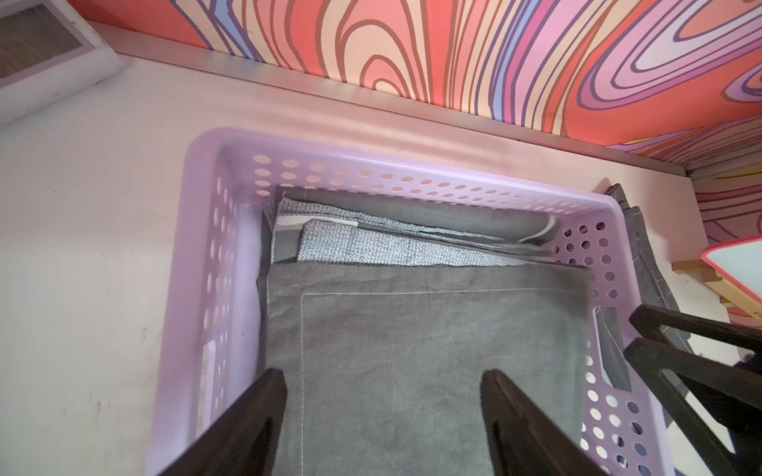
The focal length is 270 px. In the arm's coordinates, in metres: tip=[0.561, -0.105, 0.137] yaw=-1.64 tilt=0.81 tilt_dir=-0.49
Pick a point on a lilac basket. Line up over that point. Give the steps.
Lilac basket: pixel (236, 162)
Spot straight below the gripper: (329, 351)
Offset right in the image: about -0.062 m
Offset up in the image: about 0.096 m
Image right, in the arm's axes = (cos(yaw), sin(yaw)) = (cos(-1.64), sin(-1.64)) = (-0.069, -0.998)
Image up, in the arm's axes = (-sin(yaw), cos(yaw)) = (0.998, -0.069)
Move = offset right * image right + offset up * image up = -0.062 * (-0.069, -0.998) + 0.096 * (0.998, -0.069) = (0.100, 0.055) m
Target = tip + move = (0.561, -0.105) + (0.100, 0.055) = (0.661, -0.050) m
Length of the move = sqrt(0.100^2 + 0.055^2) = 0.114 m
Lined up already (within 0.02 m)? 0.114 >= 0.02, so no
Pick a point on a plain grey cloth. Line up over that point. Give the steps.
Plain grey cloth: pixel (387, 339)
Spot straight below the gripper: (329, 351)
Offset right in the image: about 0.040 m
Offset up in the image: about 0.005 m
Image right, in the arm's axes = (cos(yaw), sin(yaw)) = (cos(-1.64), sin(-1.64)) = (-0.069, -0.998)
Image up, in the arm's axes = (-sin(yaw), cos(yaw)) = (0.998, -0.069)
Move = offset right * image right + offset up * image up = 0.040 * (-0.069, -0.998) + 0.005 * (0.998, -0.069) = (0.002, -0.040) m
Target = tip + move = (0.561, -0.105) + (0.002, -0.040) = (0.563, -0.145) m
Length of the move = sqrt(0.002^2 + (-0.040)^2) = 0.040 m
Lined up already (within 0.02 m)? 0.040 >= 0.02, so no
